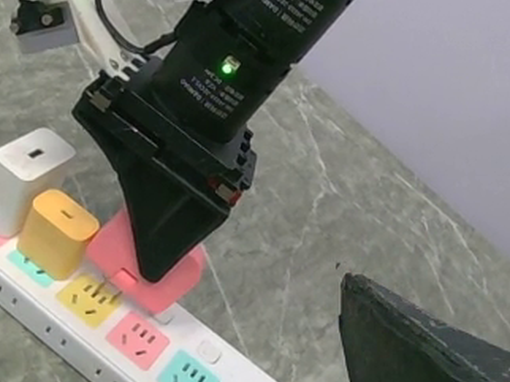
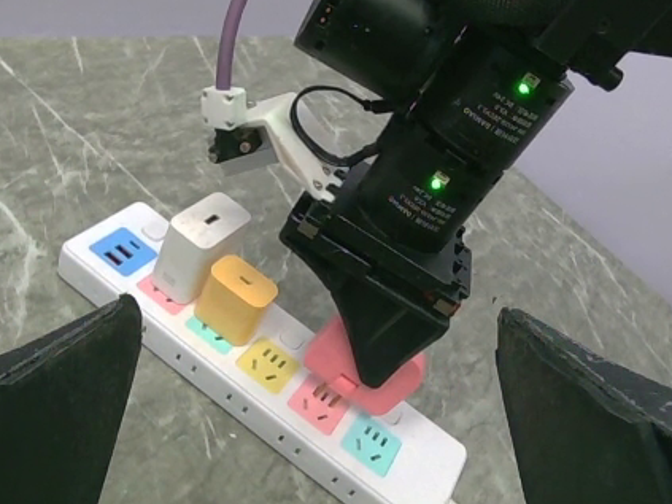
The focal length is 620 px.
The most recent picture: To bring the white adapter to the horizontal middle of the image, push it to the right.
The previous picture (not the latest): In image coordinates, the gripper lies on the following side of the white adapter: right.
